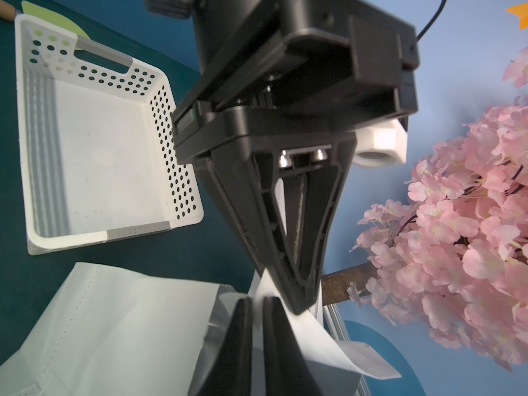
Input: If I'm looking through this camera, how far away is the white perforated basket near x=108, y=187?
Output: 36.2 cm
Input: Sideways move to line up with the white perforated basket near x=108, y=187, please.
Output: left 23.8 cm
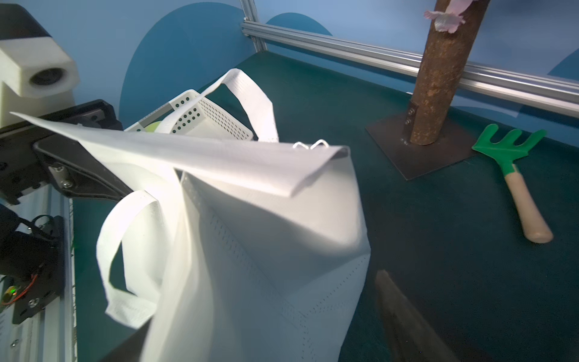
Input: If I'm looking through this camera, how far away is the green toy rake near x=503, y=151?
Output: 32.2 cm
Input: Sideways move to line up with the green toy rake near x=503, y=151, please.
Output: right 33.5 cm
